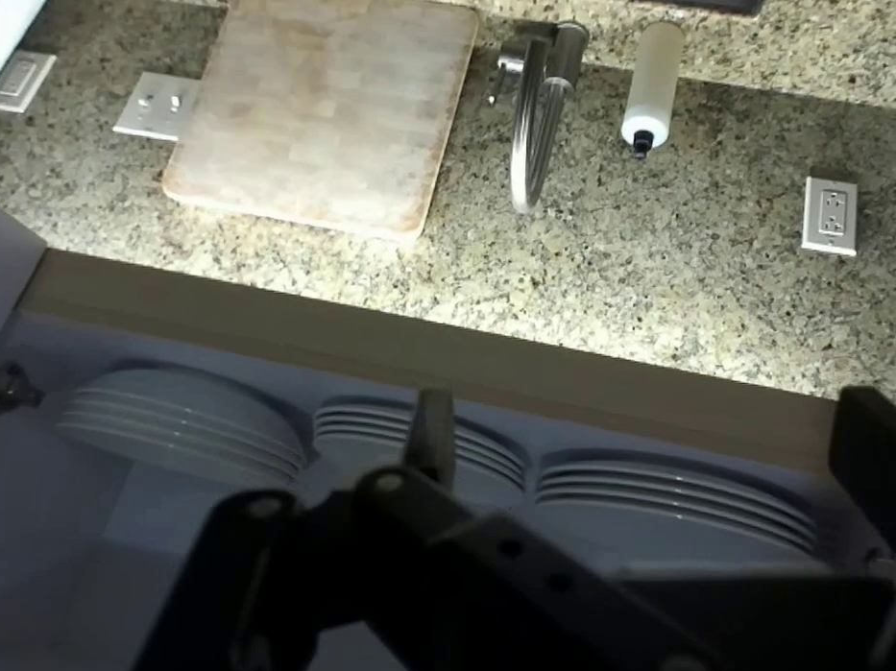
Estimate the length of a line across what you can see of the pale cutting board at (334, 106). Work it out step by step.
True span ≈ 36.7 cm
Edges: (201, 83), (450, 127)
Span in the image = √((450 − 201)² + (127 − 83)²) = 253 px
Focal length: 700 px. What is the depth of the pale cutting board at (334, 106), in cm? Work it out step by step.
Depth = focal length × true span ÷ span in the image = 700 × 36.7 ÷ 253 = 101.5 cm
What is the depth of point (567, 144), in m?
1.015
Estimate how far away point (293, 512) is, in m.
0.106
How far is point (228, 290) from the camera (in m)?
0.633
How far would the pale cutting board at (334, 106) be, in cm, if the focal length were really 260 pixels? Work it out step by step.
Depth = focal length × true span ÷ span in the image = 260 × 36.7 ÷ 253 = 37.7 cm
